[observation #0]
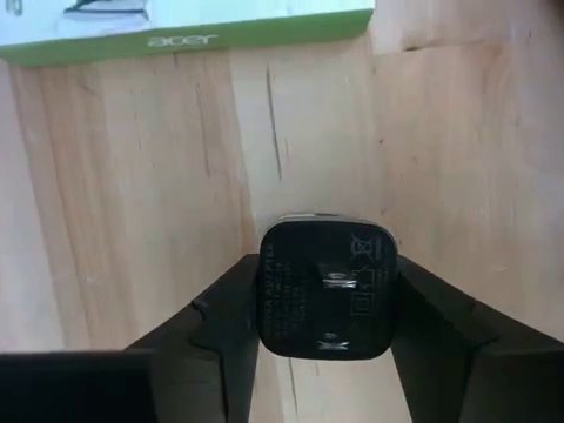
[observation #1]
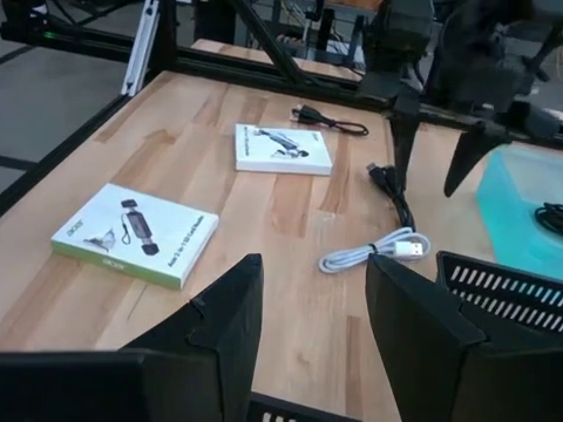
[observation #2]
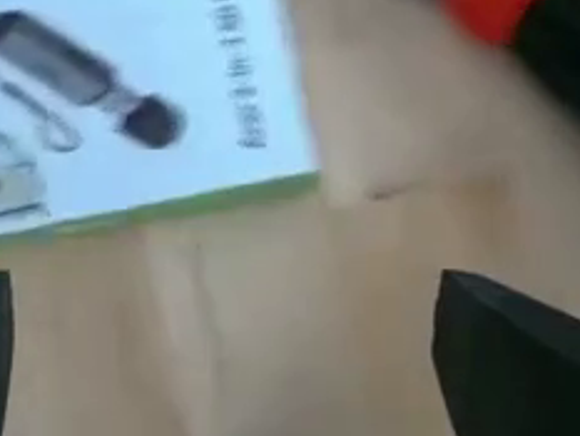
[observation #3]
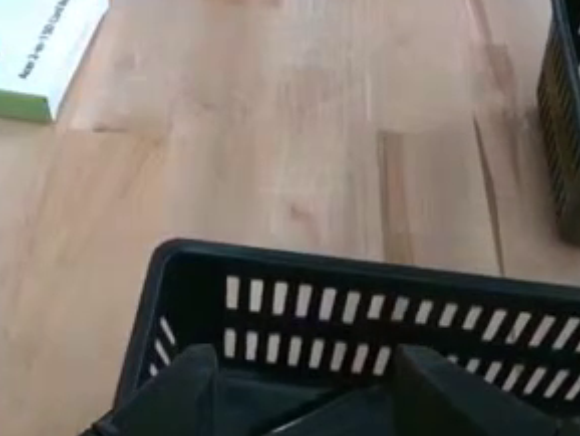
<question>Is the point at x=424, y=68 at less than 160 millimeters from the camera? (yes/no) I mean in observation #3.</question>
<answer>No.</answer>
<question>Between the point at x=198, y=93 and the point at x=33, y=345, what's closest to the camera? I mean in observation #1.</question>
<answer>That would be the point at x=33, y=345.</answer>
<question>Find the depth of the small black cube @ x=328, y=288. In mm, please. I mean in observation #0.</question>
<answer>It's about 87 millimeters away.</answer>
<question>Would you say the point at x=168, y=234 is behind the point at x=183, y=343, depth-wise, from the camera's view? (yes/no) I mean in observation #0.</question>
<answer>Yes.</answer>
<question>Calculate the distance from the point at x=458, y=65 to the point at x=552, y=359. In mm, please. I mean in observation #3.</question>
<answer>Close to 166 millimeters.</answer>
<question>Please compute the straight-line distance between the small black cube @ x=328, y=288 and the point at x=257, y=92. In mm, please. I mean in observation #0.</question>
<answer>I get 71 millimeters.</answer>
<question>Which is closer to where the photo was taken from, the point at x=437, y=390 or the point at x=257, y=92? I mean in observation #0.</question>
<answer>The point at x=437, y=390 is nearer the lens.</answer>
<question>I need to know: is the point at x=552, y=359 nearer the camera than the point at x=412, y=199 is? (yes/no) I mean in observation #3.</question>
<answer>Yes.</answer>
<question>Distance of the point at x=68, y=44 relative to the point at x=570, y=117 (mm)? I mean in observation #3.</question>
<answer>It's about 205 millimeters.</answer>
